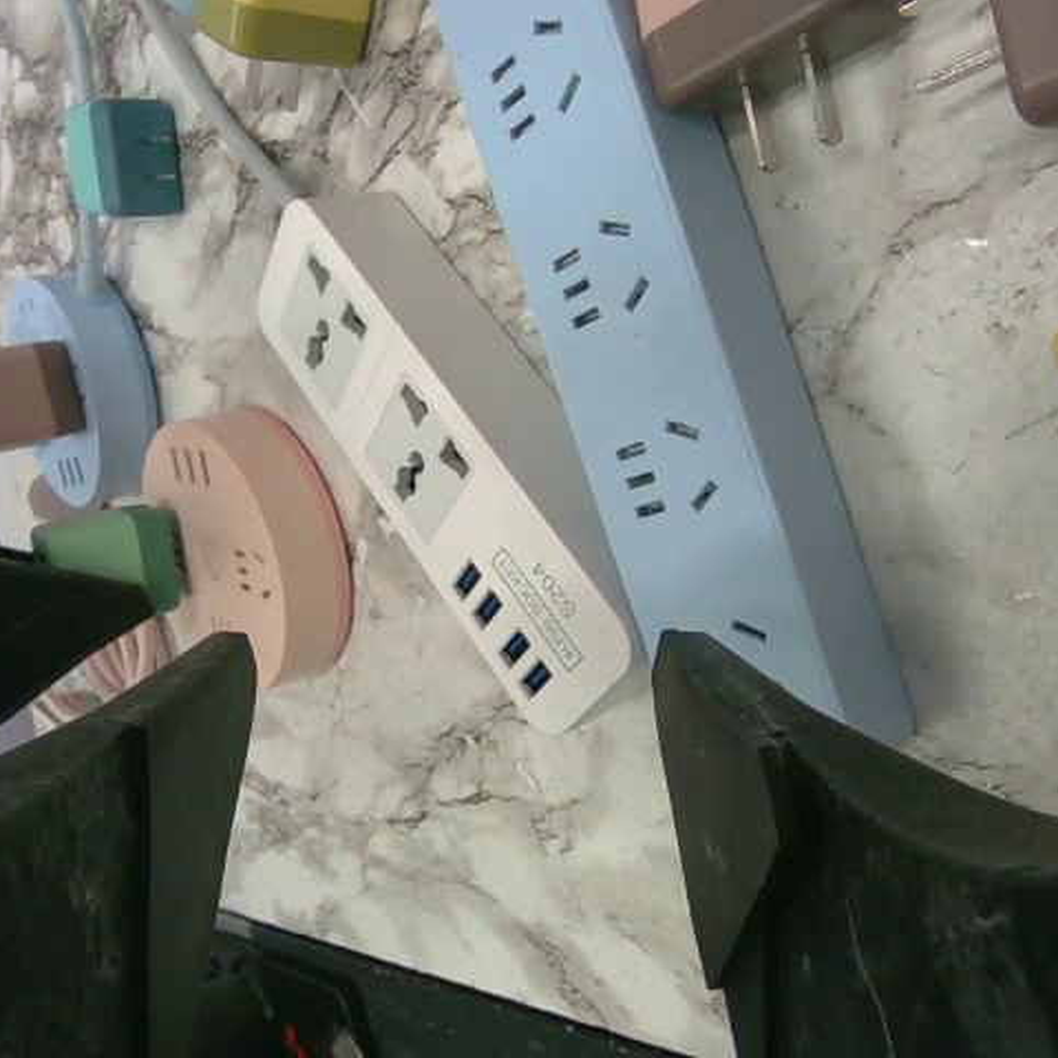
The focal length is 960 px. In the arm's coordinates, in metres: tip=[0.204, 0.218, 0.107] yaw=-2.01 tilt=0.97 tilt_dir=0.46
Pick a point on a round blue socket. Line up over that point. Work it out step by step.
Round blue socket: at (85, 460)
Spot straight below the gripper: (716, 552)
Gap right in the image ≈ -0.335 m
Gap up in the image ≈ -0.044 m (as if seen from straight overhead; perspective puts the point's pixel above the landing spot)
Image right, in the arm's axes = (cos(yaw), sin(yaw)) = (cos(-2.01), sin(-2.01)) = (-0.425, -0.905)
Image up, in the arm's axes = (-sin(yaw), cos(yaw)) = (0.905, -0.425)
Move = gap right × image right + gap up × image up = -0.335 × (-0.425, -0.905) + (-0.044) × (0.905, -0.425) = (0.103, 0.322) m
New position = tip + move = (0.204, 0.218) + (0.103, 0.322) = (0.307, 0.540) m
Length of the move = √(0.103² + 0.322²) = 0.338 m
Already lined up (within 0.02 m)? 0.338 ≥ 0.02, so no
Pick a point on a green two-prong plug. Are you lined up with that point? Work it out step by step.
Green two-prong plug: at (118, 544)
Spot straight below the gripper: (716, 552)
Gap right in the image ≈ -0.242 m
Gap up in the image ≈ -0.054 m
Image right, in the arm's axes = (cos(yaw), sin(yaw)) = (cos(-2.01), sin(-2.01)) = (-0.425, -0.905)
Image up, in the arm's axes = (-sin(yaw), cos(yaw)) = (0.905, -0.425)
Move = gap right × image right + gap up × image up = -0.242 × (-0.425, -0.905) + (-0.054) × (0.905, -0.425) = (0.054, 0.242) m
New position = tip + move = (0.204, 0.218) + (0.054, 0.242) = (0.258, 0.460) m
Length of the move = √(0.054² + 0.242²) = 0.248 m
Lined up (within 0.02 m)? 0.248 ≥ 0.02, so no
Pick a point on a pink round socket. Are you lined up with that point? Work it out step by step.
Pink round socket: at (228, 473)
Spot straight below the gripper: (716, 552)
Gap right in the image ≈ -0.198 m
Gap up in the image ≈ -0.022 m (as if seen from straight overhead; perspective puts the point's pixel above the landing spot)
Image right, in the arm's axes = (cos(yaw), sin(yaw)) = (cos(-2.01), sin(-2.01)) = (-0.425, -0.905)
Image up, in the arm's axes = (-sin(yaw), cos(yaw)) = (0.905, -0.425)
Move = gap right × image right + gap up × image up = -0.198 × (-0.425, -0.905) + (-0.022) × (0.905, -0.425) = (0.064, 0.189) m
New position = tip + move = (0.204, 0.218) + (0.064, 0.189) = (0.268, 0.407) m
Length of the move = √(0.064² + 0.189²) = 0.200 m
Lined up (within 0.02 m)? 0.200 ≥ 0.02, so no
